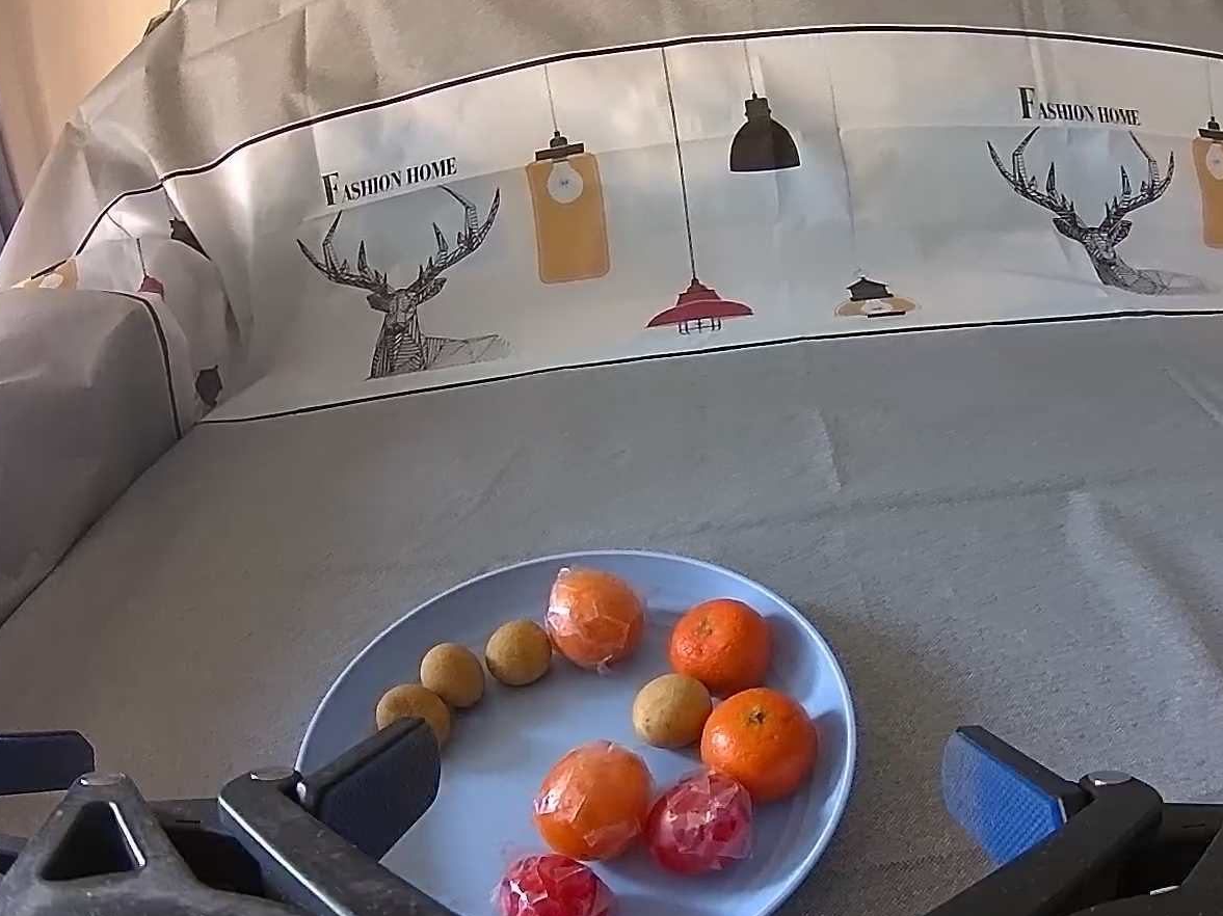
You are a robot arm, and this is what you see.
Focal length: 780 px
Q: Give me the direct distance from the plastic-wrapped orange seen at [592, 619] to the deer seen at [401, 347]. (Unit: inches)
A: approx 16.5 inches
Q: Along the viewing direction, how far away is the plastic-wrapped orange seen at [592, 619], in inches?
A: 11.5 inches from the camera.
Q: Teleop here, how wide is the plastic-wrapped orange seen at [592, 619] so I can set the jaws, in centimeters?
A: About 3.7 centimeters across.
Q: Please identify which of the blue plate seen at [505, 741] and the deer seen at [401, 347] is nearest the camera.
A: the blue plate
